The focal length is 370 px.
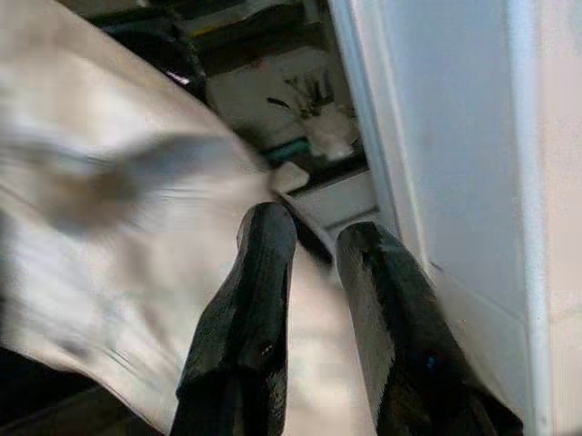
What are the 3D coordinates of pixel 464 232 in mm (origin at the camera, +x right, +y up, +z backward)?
(130, -14, -273)

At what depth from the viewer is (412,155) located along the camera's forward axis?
0.302 meters

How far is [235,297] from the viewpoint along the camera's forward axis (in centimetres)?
6.6

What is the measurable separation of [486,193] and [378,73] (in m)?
0.139

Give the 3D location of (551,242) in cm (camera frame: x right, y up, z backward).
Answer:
(16.5, -1.8, -23.1)

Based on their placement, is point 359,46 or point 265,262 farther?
point 359,46

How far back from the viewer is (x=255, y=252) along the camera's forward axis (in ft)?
0.250

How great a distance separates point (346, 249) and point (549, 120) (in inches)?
7.15

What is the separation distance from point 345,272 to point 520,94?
0.557 ft

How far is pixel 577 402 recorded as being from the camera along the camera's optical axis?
0.930 feet

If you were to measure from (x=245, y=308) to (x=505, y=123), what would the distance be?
20.5cm

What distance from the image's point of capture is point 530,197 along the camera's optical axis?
8.62 inches

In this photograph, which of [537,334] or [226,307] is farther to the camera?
[537,334]

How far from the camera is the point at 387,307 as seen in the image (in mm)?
66

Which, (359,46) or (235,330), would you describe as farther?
(359,46)

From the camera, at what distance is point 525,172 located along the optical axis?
213 millimetres

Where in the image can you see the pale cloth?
(108,227)

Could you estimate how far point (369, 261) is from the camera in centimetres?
7.7
